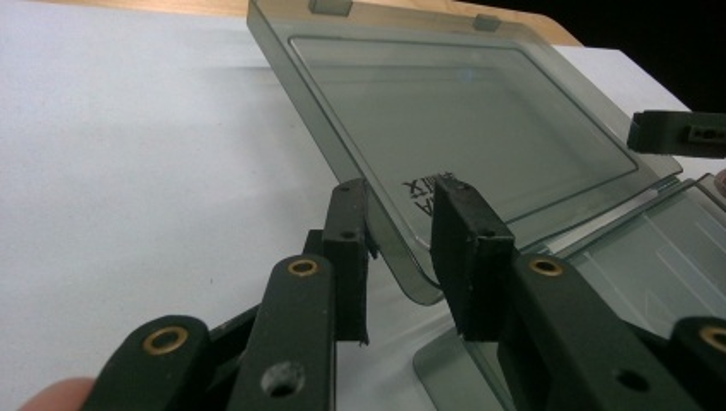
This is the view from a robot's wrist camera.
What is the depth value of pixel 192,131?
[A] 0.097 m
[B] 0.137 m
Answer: [B] 0.137 m
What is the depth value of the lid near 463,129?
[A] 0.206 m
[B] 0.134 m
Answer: [A] 0.206 m
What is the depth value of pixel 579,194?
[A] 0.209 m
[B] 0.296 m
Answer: [A] 0.209 m
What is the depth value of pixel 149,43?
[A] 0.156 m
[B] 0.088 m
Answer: [A] 0.156 m
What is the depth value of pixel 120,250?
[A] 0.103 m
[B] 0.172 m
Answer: [A] 0.103 m
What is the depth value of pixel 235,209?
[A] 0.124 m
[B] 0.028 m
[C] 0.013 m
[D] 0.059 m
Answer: [A] 0.124 m
